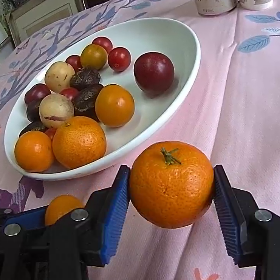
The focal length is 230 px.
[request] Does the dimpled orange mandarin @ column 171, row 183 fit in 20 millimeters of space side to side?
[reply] no
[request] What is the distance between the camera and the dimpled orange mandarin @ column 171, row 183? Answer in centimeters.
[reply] 10.0 centimeters
